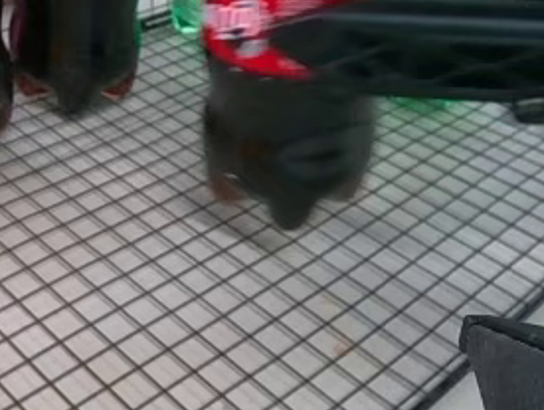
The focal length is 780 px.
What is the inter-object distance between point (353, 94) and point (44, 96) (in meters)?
0.172

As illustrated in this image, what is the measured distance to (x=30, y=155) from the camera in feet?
1.087

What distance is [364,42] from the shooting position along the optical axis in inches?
8.80

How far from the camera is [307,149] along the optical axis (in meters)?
0.263

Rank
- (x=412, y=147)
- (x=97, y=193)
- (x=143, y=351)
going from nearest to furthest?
(x=143, y=351) → (x=97, y=193) → (x=412, y=147)

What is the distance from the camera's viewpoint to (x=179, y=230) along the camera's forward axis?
12.00 inches

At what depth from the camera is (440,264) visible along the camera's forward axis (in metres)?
0.311

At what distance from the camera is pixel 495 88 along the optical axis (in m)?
0.222

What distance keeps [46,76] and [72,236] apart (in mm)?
88

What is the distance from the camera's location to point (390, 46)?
22.2cm

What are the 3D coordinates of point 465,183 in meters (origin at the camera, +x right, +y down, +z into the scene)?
(0.082, -0.009, 0.360)

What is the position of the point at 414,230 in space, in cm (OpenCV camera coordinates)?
(5.5, 1.1, 32.6)

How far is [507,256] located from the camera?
32.1cm

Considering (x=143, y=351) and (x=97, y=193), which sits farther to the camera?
(x=97, y=193)

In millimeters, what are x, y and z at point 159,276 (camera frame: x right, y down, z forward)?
(-41, 26, 282)

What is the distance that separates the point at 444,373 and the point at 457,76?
0.324 ft

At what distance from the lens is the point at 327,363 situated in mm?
260

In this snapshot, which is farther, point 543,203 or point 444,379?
point 543,203

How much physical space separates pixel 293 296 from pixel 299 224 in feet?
0.084

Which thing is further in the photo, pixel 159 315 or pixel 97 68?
pixel 97 68

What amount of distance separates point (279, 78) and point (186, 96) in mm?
153

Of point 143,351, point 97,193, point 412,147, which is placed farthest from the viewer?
point 412,147

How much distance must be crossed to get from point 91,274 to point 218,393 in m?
0.069
